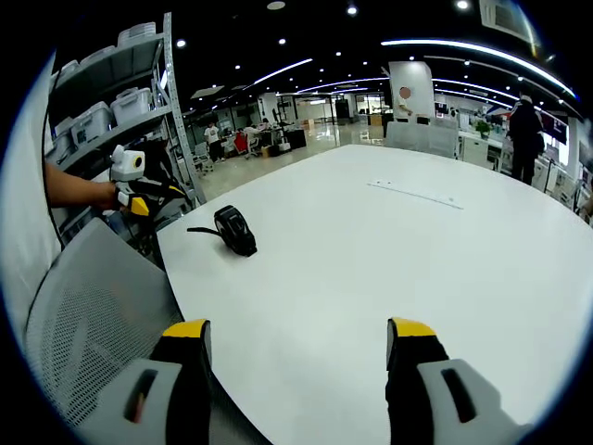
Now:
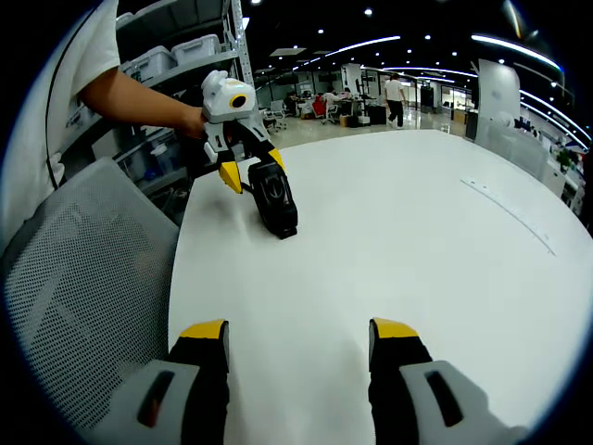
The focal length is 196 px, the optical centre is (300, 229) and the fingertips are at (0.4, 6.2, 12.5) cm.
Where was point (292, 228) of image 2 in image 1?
[253, 247]
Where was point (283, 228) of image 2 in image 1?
[248, 248]
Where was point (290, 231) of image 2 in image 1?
[253, 249]
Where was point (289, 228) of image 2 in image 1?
[252, 247]
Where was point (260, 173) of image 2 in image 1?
[224, 216]
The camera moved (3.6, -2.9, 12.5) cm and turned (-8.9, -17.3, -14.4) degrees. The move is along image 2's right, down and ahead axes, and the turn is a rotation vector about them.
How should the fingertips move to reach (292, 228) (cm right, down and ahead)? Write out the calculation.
Same point in image 1: (253, 247)
Lens distortion: small
Without the rotation = (253, 247) rotated by (8.9, 17.3, 14.4) degrees = (313, 212)
Shift in x = 313 − 292 = 21 px
Pixels from centre = 313 − 300 = 13 px
Depth = (focal length × move right − pixels from centre × move ahead) ÷ shift = (196 × 3.6 − 13 × 12.5) ÷ 21 = (705.6 − 162.5) ÷ 21 = 543.1 ÷ 21 = 25.9 cm
Right of the camera = (x − centre x) × depth ÷ focal length = (292 − 300) × 25.9 ÷ 196 = -1.1 cm
Down from the camera = (y − centre y) × depth ÷ focal length = (228 − 229) × 25.9 ÷ 196 = -0.1 cm
From the fingertips = (right, down, depth) − fingertips = (-1.1, -0.1, 25.9) − (0.4, 6.2, 12.5) = (-1.5, -6.3, 13.4) cm
Is that point where the fingertips would close? no
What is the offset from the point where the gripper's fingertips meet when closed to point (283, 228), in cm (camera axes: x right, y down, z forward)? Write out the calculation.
Same point in image 1: (248, 248)
Lens distortion: too large to triangulate
Depth by eye ≈ 24.8 cm
Right of the camera = (x − centre x) × depth ÷ focal length = (283 − 300) × 24.8 ÷ 196 = -2.2 cm
Down from the camera = (y − centre y) × depth ÷ focal length = (228 − 229) × 24.8 ÷ 196 = -0.1 cm
From the fingertips = (right, down, depth) − fingertips = (-2.2, -0.1, 24.8) − (0.4, 6.2, 12.5) = (-2.6, -6.3, 12.3) cm
Is that point where the fingertips would close? no
